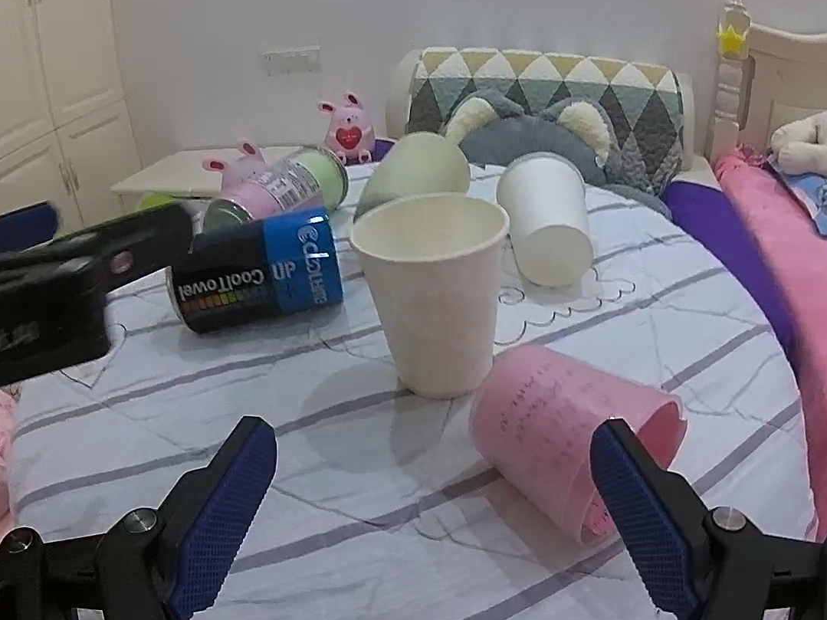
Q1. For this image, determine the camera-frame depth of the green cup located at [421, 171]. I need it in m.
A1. Maybe 0.353 m.

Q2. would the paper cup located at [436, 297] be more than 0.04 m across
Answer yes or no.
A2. Yes.

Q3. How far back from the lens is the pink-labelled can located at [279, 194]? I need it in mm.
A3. The camera is 347 mm from the pink-labelled can located at [279, 194].

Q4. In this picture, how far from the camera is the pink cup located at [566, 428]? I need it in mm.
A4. It's roughly 154 mm from the lens.

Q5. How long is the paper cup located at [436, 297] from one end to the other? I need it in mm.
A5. 102 mm.

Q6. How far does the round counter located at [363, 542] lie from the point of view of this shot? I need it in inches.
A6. That's 6.7 in.

